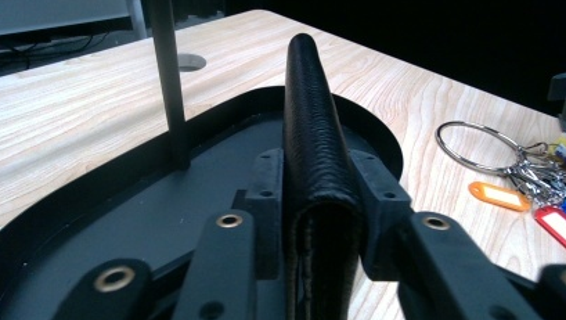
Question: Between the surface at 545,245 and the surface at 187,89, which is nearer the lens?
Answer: The surface at 545,245

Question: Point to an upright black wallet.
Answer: 313,130

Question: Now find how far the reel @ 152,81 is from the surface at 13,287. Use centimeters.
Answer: I can't find the reel in this picture.

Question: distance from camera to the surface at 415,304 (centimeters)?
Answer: Approx. 6.3 cm

